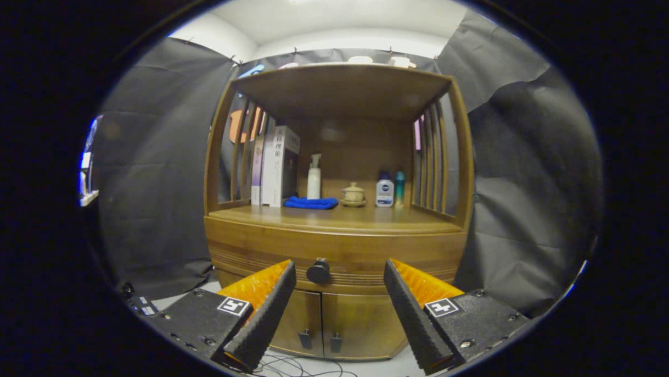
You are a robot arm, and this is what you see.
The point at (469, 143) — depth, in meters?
Roughly 0.253 m
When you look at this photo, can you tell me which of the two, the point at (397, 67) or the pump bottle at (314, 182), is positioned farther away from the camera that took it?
The pump bottle at (314, 182)
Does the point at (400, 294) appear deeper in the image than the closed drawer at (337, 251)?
Nope
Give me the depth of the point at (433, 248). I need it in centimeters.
Roughly 25.7 cm
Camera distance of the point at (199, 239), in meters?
Roughly 0.935 m
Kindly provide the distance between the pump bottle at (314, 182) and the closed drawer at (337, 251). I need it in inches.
Roughly 14.1 in
